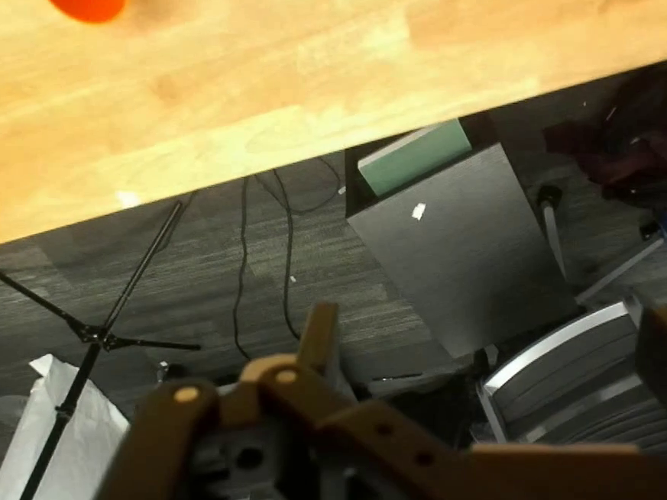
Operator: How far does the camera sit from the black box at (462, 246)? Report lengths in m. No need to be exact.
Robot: 1.13 m.
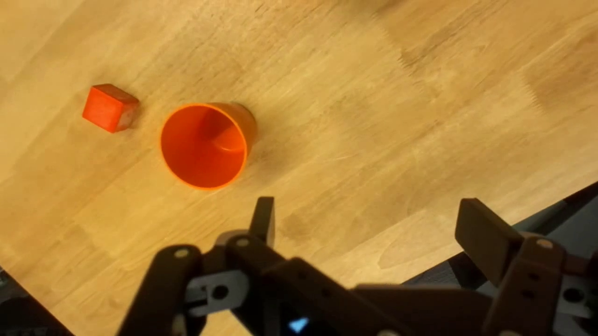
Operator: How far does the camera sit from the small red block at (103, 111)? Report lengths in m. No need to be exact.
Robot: 0.35 m.
